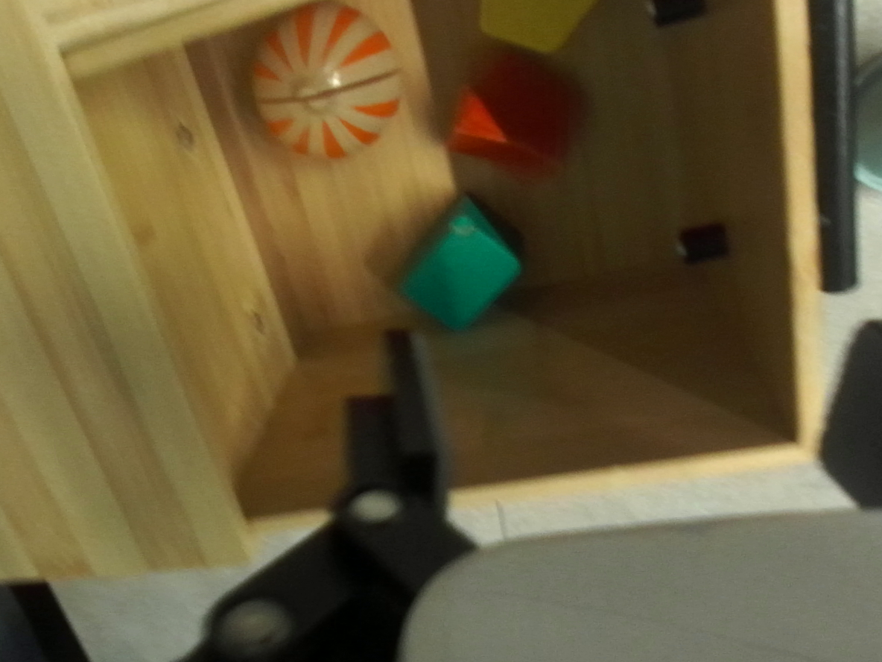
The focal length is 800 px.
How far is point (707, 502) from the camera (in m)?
0.396
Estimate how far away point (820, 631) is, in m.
0.071
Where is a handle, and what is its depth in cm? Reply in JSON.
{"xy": [837, 121], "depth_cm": 23.2}
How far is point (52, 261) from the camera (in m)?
0.215
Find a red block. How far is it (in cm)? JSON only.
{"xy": [520, 114], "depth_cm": 30.3}
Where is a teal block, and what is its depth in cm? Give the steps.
Pixel: (462, 266)
Edge pixels: (422, 311), (497, 228)
Span in the image = sqrt((497 - 422)^2 + (311 - 228)^2) = 112 px
Physical span: about 4.5 cm
Depth = focal length * physical span / span in the image = 800 * 4.5 / 112 = 32.1 cm
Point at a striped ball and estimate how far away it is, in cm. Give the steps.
Pixel: (325, 80)
Edge pixels: (259, 116), (393, 48)
Span in the image = sqrt((393 - 259)^2 + (116 - 48)^2) = 150 px
Physical span: about 5.4 cm
Depth = focal length * physical span / span in the image = 800 * 5.4 / 150 = 28.8 cm
